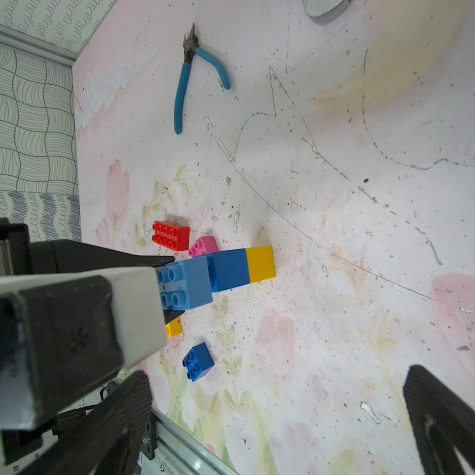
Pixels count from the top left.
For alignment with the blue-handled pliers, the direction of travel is left.
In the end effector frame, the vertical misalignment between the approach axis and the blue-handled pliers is 0.133 metres up.
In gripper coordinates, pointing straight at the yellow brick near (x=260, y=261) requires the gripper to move down.
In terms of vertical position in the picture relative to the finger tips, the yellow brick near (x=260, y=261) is further up.
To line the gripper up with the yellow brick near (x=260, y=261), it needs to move 0.015 metres left.
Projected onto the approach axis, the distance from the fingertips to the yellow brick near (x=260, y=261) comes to 0.161 metres.
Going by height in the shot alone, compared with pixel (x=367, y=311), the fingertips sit lower.
